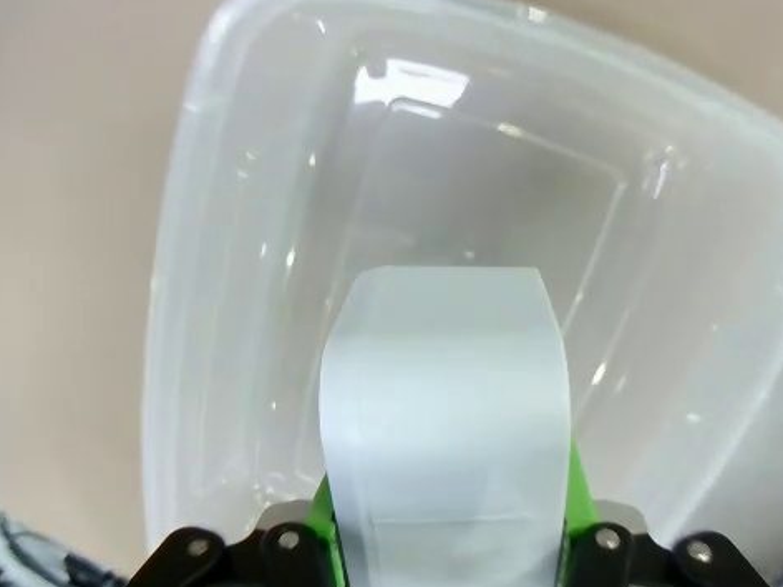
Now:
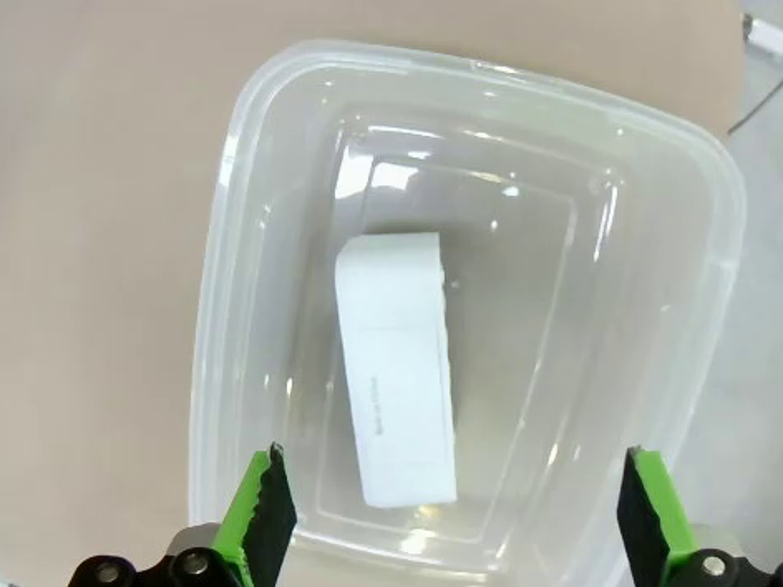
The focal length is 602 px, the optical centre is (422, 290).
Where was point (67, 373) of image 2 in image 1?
[40, 303]
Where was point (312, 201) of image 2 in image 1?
[312, 141]
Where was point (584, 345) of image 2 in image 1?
[610, 337]
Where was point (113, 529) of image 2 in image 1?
[86, 464]
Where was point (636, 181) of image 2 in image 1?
[698, 162]
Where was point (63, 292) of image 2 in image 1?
[37, 218]
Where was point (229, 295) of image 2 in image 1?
[196, 264]
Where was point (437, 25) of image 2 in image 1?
out of view
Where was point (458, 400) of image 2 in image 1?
hidden
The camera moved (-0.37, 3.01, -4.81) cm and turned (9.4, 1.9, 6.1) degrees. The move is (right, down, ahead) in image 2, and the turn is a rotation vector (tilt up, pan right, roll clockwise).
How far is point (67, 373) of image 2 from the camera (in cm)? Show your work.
In image 1: (40, 303)
Lens distortion: too large to triangulate
Depth by eye ≈ 36.0 cm
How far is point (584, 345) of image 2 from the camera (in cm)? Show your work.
In image 1: (610, 337)
Lens distortion: small
Without the rotation = (610, 337) rotated by (-9.4, -1.9, -6.1) degrees = (602, 418)
Disparity in y = 418 - 345 = 73 px
Pixels from centre = 418 - 290 = 128 px
Depth = (focal length * move down - pixels from centre * move ahead) / disparity = (602 * 3.01 - 128 * (-4.81)) / 73 = (1812.02 - (-615.68)) / 73 = 2427.7 / 73 = 33.3 cm
